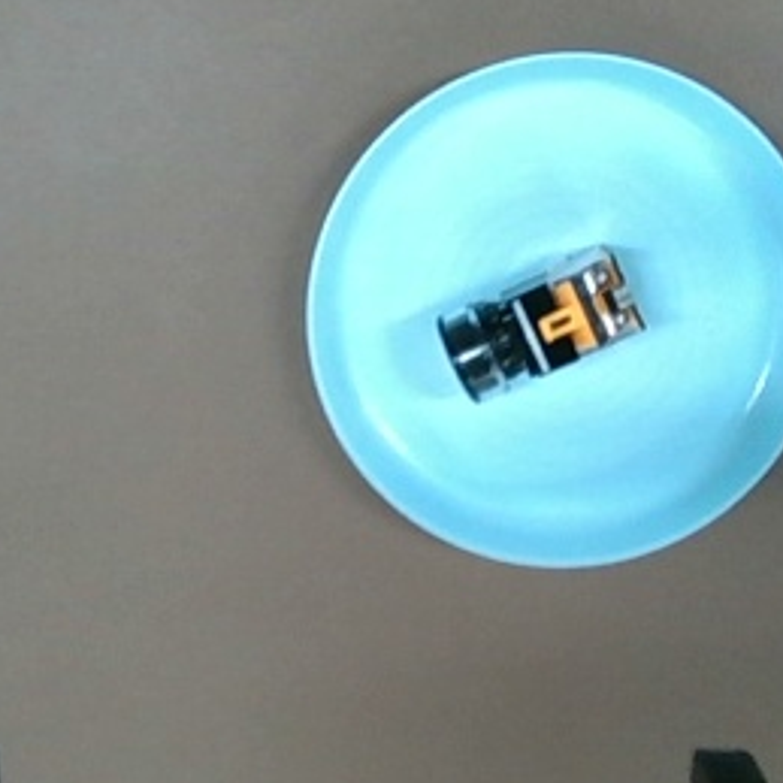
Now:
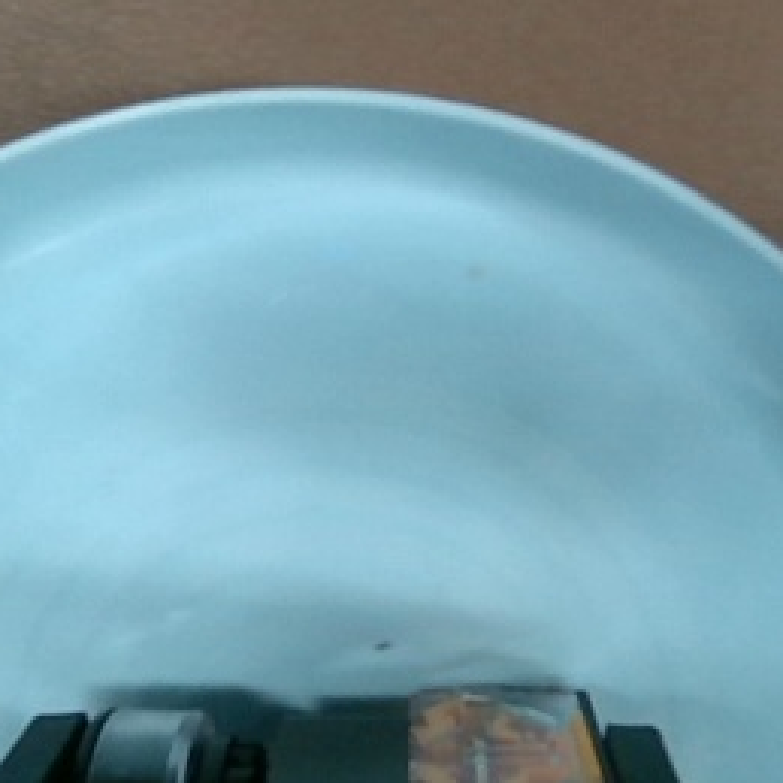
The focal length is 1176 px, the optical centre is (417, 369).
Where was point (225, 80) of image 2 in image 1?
[455, 73]
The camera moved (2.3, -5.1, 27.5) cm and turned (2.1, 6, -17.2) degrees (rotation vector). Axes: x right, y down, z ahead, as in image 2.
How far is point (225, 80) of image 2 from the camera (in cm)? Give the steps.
In image 1: (455, 73)
Lens distortion: small
Corrected for the turn = (455, 73) rotated by (-2.1, -6, 17.2) degrees = (412, 124)
Disparity in x = 412 - 225 = 187 px
Pixels from centre = 412 - 417 = -5 px
Depth = (focal length * move right - pixels from centre * move ahead) / disparity = (1176 * 2.3 - (-5) * 27.5) / 187 = (2704.8 - (-137.5)) / 187 = 2842.3 / 187 = 15.2 cm
